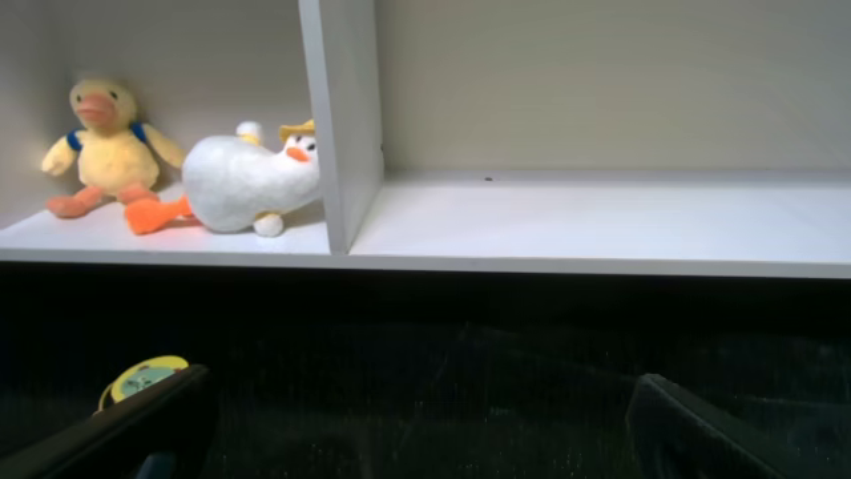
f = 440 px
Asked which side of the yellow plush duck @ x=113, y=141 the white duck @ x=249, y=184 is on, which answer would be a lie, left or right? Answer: left
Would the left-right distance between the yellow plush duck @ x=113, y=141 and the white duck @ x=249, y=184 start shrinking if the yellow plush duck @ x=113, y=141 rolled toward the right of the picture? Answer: yes
